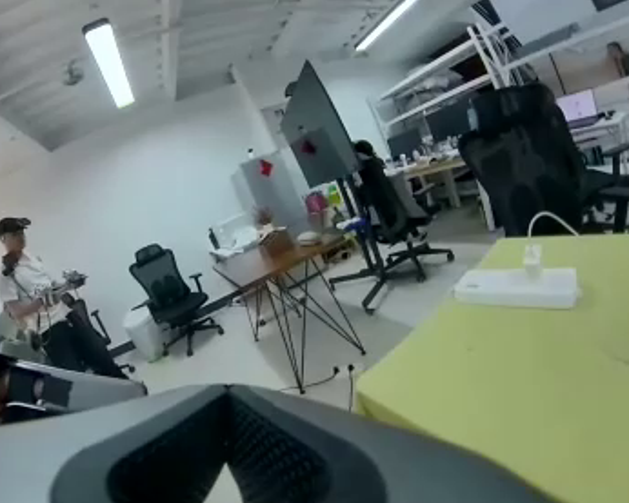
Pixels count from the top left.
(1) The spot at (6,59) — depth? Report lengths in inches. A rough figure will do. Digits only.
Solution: 35
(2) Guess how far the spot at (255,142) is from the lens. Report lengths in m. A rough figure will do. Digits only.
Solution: 3.26
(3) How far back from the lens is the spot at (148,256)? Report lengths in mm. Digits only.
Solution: 2410
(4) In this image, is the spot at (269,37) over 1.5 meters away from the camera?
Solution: Yes
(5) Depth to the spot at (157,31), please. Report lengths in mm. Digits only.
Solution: 1562
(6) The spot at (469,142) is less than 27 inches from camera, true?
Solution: No
